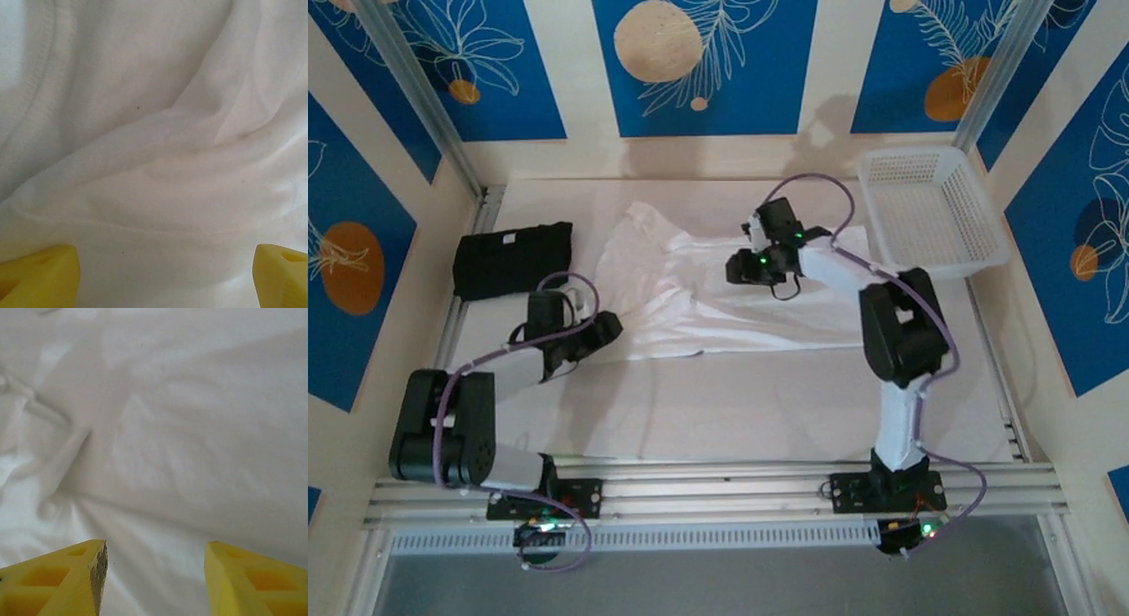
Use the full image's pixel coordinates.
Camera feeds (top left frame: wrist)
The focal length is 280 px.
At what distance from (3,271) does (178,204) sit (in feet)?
0.234

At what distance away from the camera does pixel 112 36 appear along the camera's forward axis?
0.111 metres

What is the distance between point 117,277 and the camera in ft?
0.355

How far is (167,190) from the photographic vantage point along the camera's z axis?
4.73 inches

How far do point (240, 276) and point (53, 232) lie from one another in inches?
4.04

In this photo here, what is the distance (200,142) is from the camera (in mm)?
127

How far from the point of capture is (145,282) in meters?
0.115

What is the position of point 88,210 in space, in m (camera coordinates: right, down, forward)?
(-0.023, 0.020, 0.101)

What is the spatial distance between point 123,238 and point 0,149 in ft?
0.177

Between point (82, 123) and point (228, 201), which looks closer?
point (82, 123)

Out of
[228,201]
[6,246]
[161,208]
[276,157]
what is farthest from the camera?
[276,157]

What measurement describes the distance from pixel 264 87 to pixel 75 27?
0.109m

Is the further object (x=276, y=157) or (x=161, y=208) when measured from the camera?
(x=276, y=157)

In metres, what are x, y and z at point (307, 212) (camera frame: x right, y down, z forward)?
(0.101, 0.038, 0.181)

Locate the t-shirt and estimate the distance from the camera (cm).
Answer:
(168,147), 11.7 cm

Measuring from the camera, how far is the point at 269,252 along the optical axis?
0.267 feet

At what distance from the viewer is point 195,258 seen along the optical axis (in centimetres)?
13.0

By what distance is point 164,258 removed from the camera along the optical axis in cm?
12.1
